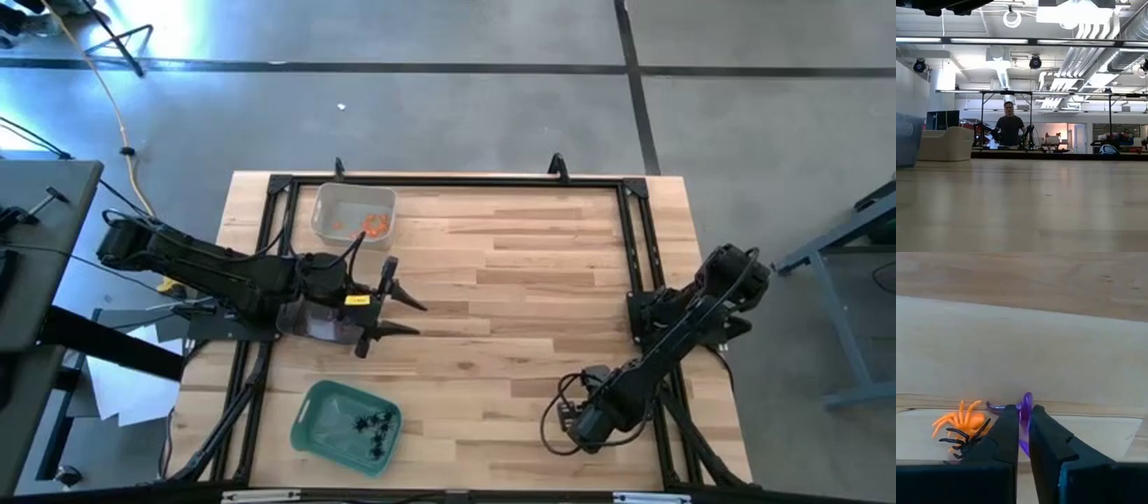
Euclidean the black spider trinket located at 962,442–the orange spider trinket located at 962,420 = 1.3cm
larger camera distance the spot at pixel 1121,393 or the purple trinket located at 1023,414 = the spot at pixel 1121,393
measured depth of the spot at pixel 1055,321 = 10.3cm
measured depth of the orange spider trinket located at 962,420 = 11.4cm
